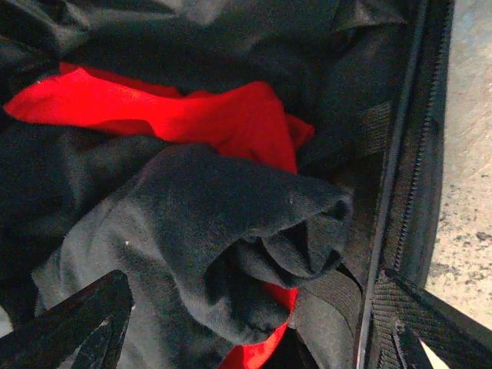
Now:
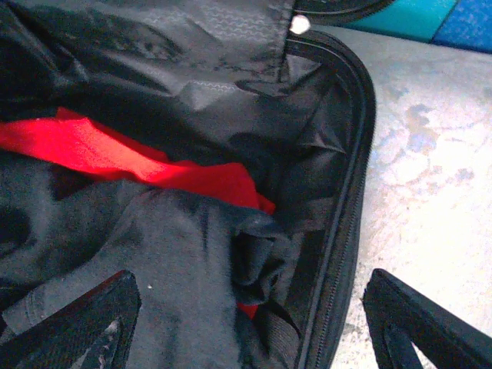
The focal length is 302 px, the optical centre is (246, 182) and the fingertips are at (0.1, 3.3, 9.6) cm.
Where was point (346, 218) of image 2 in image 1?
[414, 130]
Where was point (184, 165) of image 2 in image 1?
[197, 97]
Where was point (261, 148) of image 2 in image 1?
[288, 53]
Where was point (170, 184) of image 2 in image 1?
[182, 125]
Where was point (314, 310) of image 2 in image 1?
[376, 264]
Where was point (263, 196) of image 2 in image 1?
[296, 118]
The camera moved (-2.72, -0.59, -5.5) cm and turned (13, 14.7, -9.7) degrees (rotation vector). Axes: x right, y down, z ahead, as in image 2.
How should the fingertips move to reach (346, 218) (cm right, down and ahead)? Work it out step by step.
In image 1: (414, 130)
Lens distortion: small
With the camera's turn undone = (414, 130) rotated by (-13, -14.7, 9.7) degrees = (323, 221)
Parallax in x = 323 - 346 = -23 px
Pixels from centre = 323 - 246 = 77 px
Depth = (focal length · move right - pixels from centre · move ahead) / parallax = (302 · (-2.72) - 77 · (-5.5)) / (-23) = (-821.44 - (-423.5)) / (-23) = -397.94 / (-23) = 17.3 cm
Right of the camera = (x - centre x) · depth / focal length = (346 - 246) · 17.3 / 302 = 5.7 cm
Down from the camera = (y - centre y) · depth / focal length = (218 - 182) · 17.3 / 302 = 2.1 cm
From the fingertips = (right, down, depth) - fingertips = (5.7, 2.1, 17.3) - (0.1, 3.3, 9.6) = (5.6, -1.2, 7.7) cm
If I closed now, would that point be between the fingertips? no
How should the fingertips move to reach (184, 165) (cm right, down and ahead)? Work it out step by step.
In image 1: (197, 97)
Lens distortion: small
With the camera's turn undone = (197, 97) rotated by (-13, -14.7, 9.7) degrees = (126, 150)
Parallax in x = 126 - 184 = -58 px
Pixels from centre = 126 - 246 = -120 px
Depth = (focal length · move right - pixels from centre · move ahead) / parallax = (302 · (-2.72) - (-120) · (-5.5)) / (-58) = (-821.44 - 660) / (-58) = -1481.44 / (-58) = 25.5 cm
Right of the camera = (x - centre x) · depth / focal length = (184 - 246) · 25.5 / 302 = -5.2 cm
Down from the camera = (y - centre y) · depth / focal length = (165 - 182) · 25.5 / 302 = -1.4 cm
From the fingertips = (right, down, depth) - fingertips = (-5.2, -1.4, 25.5) - (0.1, 3.3, 9.6) = (-5.3, -4.7, 15.9) cm
If I closed now, would that point be between the fingertips? no
